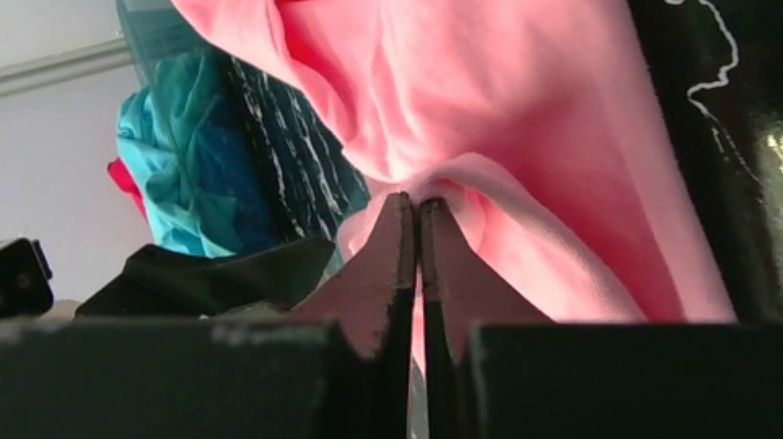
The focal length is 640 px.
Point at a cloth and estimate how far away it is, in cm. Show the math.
Position in the image: (179, 137)
Edges: (133, 181), (244, 144)
Span in the image = √((244 − 133)² + (181 − 144)²) = 117 px
Physical span ≈ 11.7 cm
Depth = focal length × physical span / span in the image = 640 × 11.7 / 117 = 64.0 cm
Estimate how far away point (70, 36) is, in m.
0.779
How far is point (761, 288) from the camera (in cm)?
14.1
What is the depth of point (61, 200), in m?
0.799
